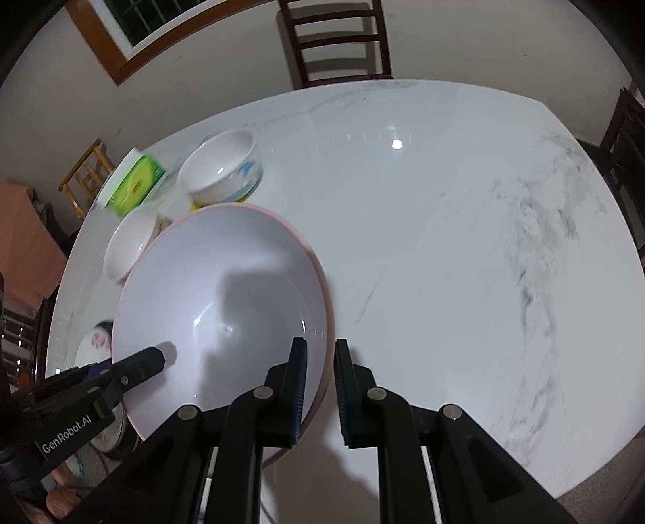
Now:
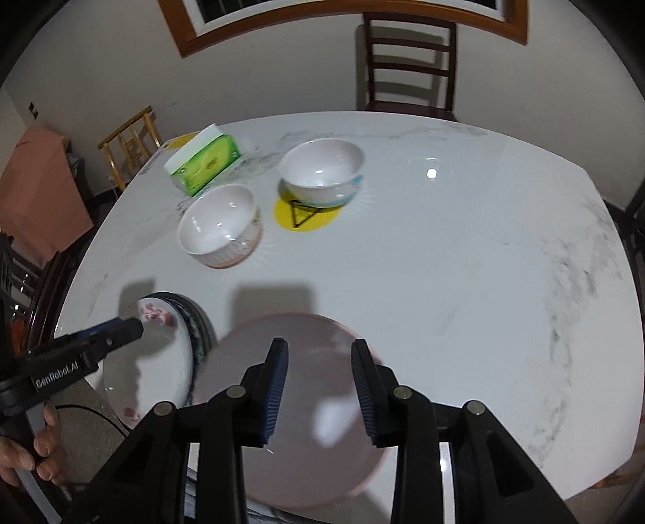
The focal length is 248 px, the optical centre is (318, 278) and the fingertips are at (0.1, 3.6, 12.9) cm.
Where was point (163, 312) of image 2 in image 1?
[106, 339]
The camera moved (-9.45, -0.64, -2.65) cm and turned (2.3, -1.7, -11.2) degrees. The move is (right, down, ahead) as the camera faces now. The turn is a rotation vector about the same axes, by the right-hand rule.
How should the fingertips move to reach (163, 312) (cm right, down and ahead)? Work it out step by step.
Same point in image 1: (106, 339)
Lens distortion: too large to triangulate
Depth by eye ≈ 26.6 cm
Right of the camera ≈ -19.5 cm
Down from the camera ≈ 4.3 cm
From the fingertips = (right, down, depth) − fingertips = (-19.5, 4.3, 26.6) − (0.1, 3.6, 12.9) = (-19.6, 0.7, 13.7) cm
Would the fingertips close on that exact spot? no
